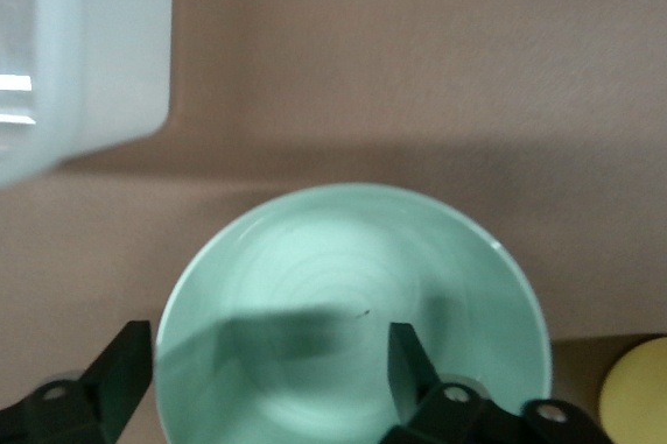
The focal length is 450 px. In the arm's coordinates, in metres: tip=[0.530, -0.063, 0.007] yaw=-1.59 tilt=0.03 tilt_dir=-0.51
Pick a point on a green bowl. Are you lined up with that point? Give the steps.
Green bowl: at (272, 338)
Going straight down, the gripper lands at: (270, 338)
Error right in the image ≈ 0.000 m
Error up in the image ≈ 0.000 m
Image right, in the arm's axes = (cos(yaw), sin(yaw)) = (cos(-1.59), sin(-1.59)) = (-0.019, -1.000)
Image up, in the arm's axes = (-sin(yaw), cos(yaw)) = (1.000, -0.019)
Move = error right · image right + error up · image up = 0.000 · (-0.019, -1.000) + 0.000 · (1.000, -0.019) = (0.000, 0.000) m
Target = tip + move = (0.530, -0.063) + (0.000, 0.000) = (0.530, -0.063) m
Length of the move = √(0.000² + 0.000²) = 0.000 m
Lined up (within 0.02 m)? 0.000 < 0.02, so yes
